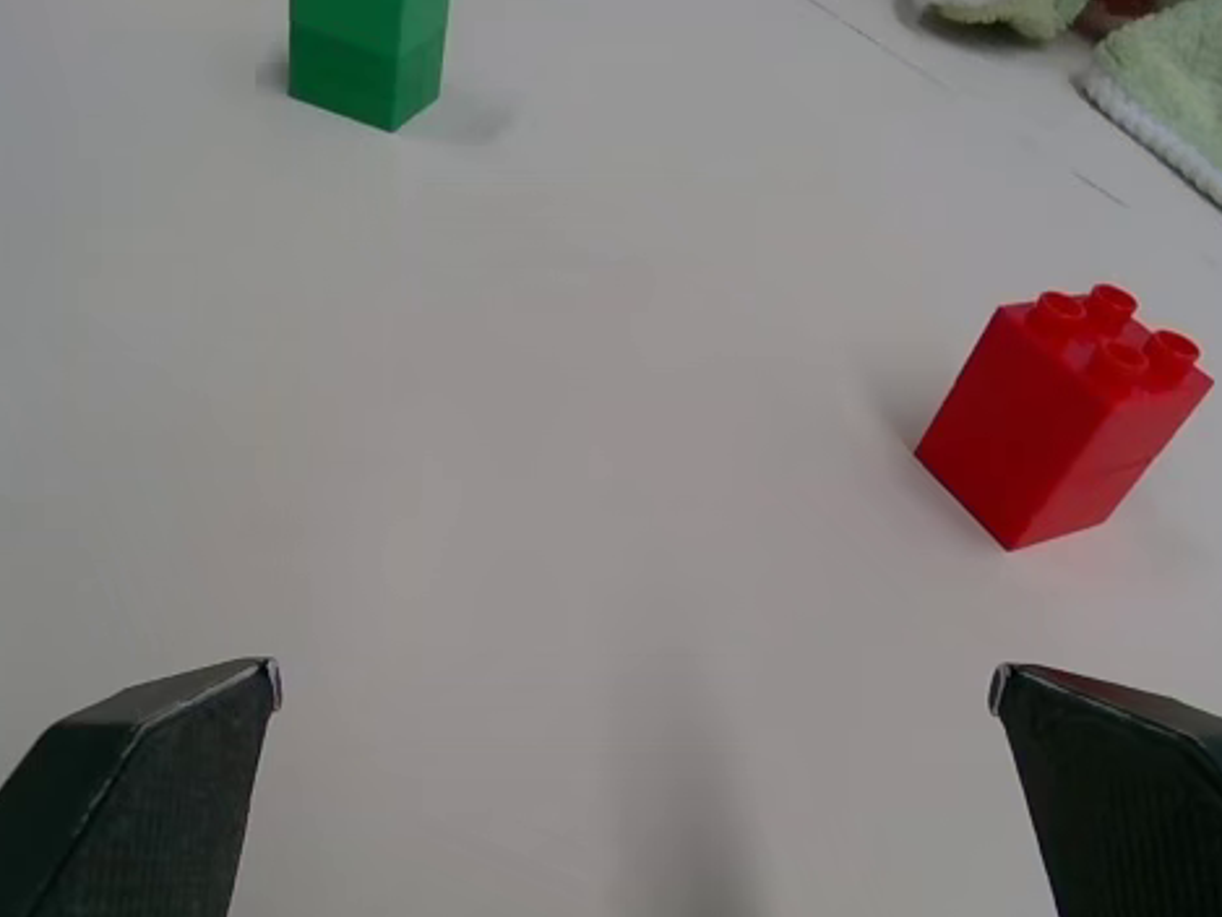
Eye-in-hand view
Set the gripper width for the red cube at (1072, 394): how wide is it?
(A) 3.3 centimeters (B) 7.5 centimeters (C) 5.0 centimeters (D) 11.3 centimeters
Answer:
C
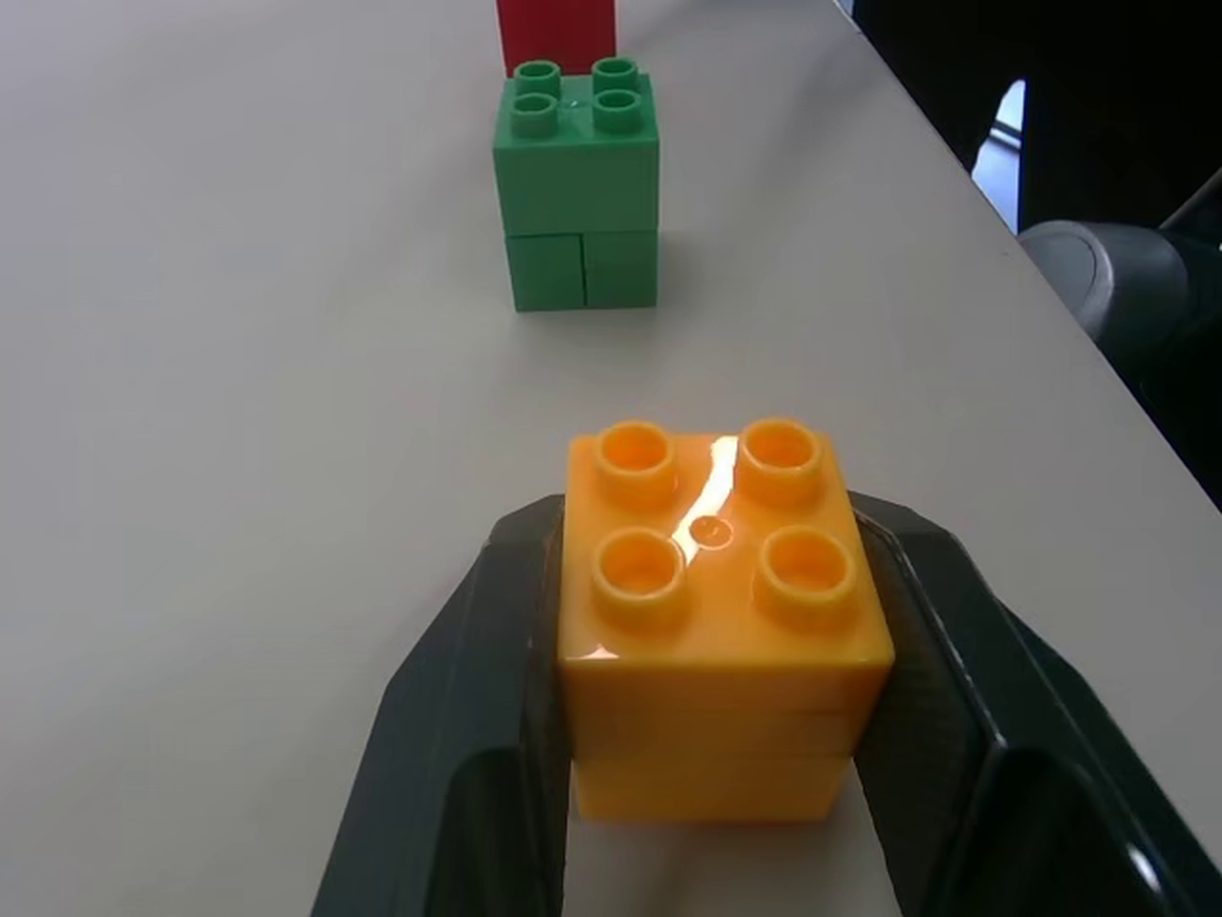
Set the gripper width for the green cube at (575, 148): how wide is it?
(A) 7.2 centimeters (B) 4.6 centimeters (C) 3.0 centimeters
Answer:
C
